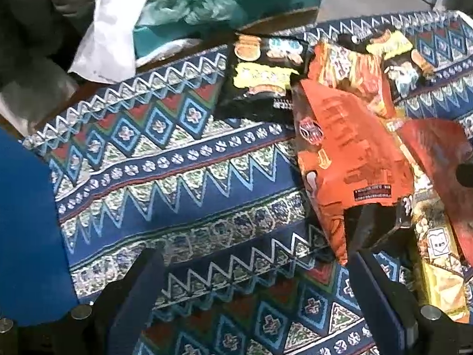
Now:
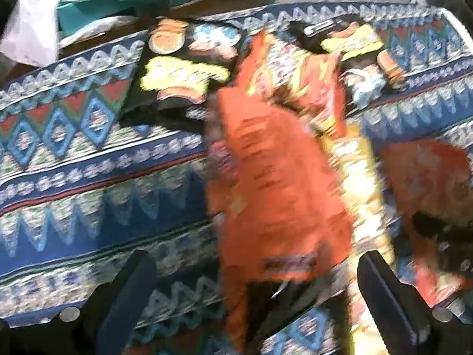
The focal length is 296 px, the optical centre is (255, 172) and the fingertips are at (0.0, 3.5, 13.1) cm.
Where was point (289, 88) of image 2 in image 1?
[349, 80]
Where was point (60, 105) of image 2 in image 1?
[158, 105]
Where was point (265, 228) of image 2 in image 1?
[350, 171]
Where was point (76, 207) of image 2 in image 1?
[181, 183]
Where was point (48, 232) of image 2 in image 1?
[156, 204]
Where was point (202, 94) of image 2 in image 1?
[283, 89]
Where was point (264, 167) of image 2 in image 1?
[343, 129]
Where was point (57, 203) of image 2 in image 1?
[163, 181]
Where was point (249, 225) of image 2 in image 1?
[337, 173]
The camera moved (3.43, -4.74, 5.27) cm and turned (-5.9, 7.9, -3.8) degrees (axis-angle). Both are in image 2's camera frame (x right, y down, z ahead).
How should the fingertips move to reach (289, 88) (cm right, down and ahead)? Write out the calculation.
In image 1: (349, 80)
Lens distortion: too large to triangulate
Estimated depth ≈ 20.6 cm
Right of the camera ≈ 2.5 cm
Down from the camera ≈ -6.1 cm
From the fingertips = (right, down, depth) − fingertips = (2.5, -6.1, 20.6) − (0.0, 3.5, 13.1) = (2.5, -9.6, 7.5) cm
Would the fingertips close on that exact spot? no
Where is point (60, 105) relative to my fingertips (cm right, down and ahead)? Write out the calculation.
In image 1: (158, 105)
Lens distortion: too large to triangulate
Estimated depth ≈ 20.7 cm
Right of the camera ≈ -16.5 cm
Down from the camera ≈ -5.7 cm
From the fingertips = (right, down, depth) − fingertips = (-16.5, -5.7, 20.7) − (0.0, 3.5, 13.1) = (-16.5, -9.2, 7.6) cm
Would the fingertips close on that exact spot? no
